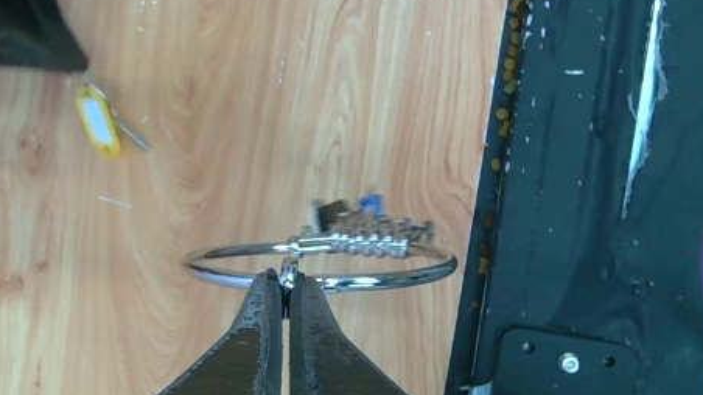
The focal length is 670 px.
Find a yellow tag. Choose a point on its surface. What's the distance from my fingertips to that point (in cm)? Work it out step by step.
Where the fingertips would meet: pixel (287, 286), depth ~ 14.9 cm
Yellow tag: pixel (90, 103), depth ~ 39.3 cm
Ahead = object depth - fingertip depth = 39.3 - 14.9 = 24.4 cm
Right of the fingertips ~ -11.7 cm
Down from the fingertips ~ -7.8 cm
Straight-line distance = sqrt(ahead**2 + right**2 + down**2) = sqrt(24.4**2 + (-11.7)**2 + (-7.8)**2) = 28.2 cm
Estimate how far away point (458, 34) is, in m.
0.365
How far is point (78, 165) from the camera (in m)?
0.418
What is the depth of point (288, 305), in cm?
12.5
